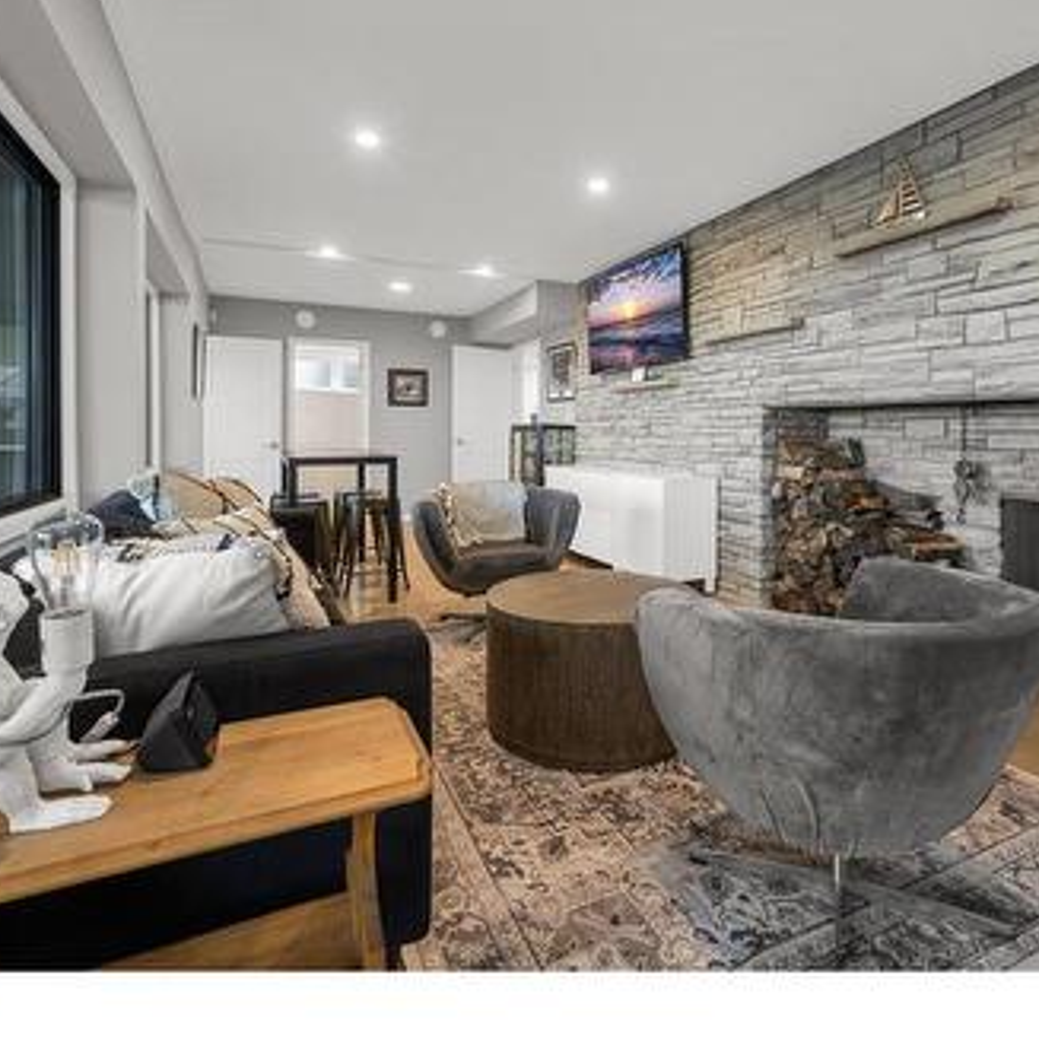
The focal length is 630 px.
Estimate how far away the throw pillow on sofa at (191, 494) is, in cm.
297.7
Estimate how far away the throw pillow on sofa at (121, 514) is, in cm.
198.8
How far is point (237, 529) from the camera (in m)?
1.317
